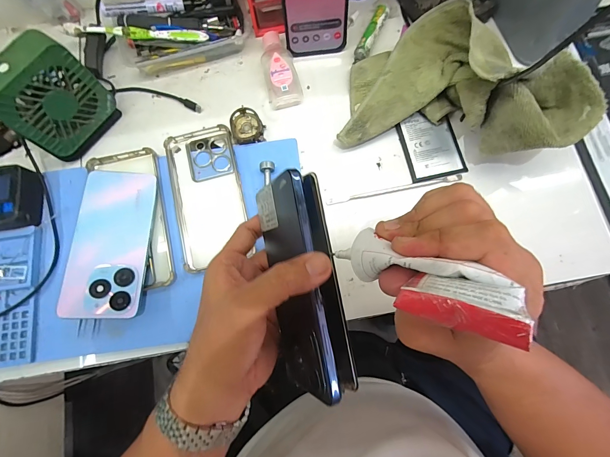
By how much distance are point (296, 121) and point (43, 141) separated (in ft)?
0.936

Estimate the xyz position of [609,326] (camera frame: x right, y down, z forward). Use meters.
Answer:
(1.008, 0.324, 1.038)

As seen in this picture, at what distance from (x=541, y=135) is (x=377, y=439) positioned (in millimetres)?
327

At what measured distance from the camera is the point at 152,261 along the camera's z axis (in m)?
0.354

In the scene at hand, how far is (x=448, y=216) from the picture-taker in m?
0.174

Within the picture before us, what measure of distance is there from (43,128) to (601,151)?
63.9 cm

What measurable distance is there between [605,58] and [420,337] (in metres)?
0.475

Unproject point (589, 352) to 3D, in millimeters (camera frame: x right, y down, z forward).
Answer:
(940, 410, 1036)

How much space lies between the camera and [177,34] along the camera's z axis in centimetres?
38.9

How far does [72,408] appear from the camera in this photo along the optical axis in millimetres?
1003

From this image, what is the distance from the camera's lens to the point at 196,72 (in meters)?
0.423

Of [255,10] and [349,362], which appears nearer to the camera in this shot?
[349,362]

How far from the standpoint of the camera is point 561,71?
304 mm

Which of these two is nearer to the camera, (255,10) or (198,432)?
(198,432)

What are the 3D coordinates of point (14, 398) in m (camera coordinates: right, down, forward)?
(-0.335, 0.196, 0.361)

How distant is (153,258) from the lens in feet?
1.163

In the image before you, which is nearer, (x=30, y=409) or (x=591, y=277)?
(x=591, y=277)

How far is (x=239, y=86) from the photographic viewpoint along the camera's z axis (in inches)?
16.39

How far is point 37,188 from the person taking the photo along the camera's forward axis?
0.367 metres

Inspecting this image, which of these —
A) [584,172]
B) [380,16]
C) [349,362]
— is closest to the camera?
[349,362]

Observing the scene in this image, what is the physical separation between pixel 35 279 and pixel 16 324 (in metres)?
0.049

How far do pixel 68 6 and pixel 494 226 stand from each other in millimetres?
584

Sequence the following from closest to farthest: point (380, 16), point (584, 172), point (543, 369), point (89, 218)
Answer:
point (543, 369), point (89, 218), point (584, 172), point (380, 16)
